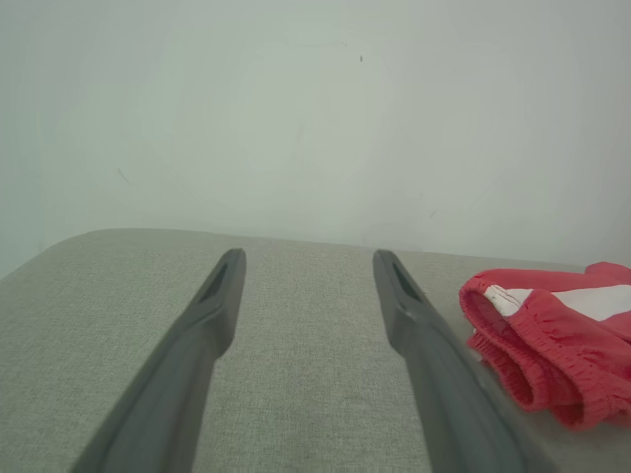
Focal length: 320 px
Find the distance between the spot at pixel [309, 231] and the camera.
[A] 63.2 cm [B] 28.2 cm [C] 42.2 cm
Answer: [A]
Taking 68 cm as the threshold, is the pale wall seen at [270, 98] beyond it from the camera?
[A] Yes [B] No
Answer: [B]
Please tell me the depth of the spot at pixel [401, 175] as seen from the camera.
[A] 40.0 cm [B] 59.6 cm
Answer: [B]
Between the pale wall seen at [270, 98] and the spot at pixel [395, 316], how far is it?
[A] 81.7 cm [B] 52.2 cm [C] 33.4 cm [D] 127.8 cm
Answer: [B]
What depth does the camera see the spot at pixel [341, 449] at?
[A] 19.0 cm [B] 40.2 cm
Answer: [A]
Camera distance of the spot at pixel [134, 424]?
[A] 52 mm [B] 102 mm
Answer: [A]
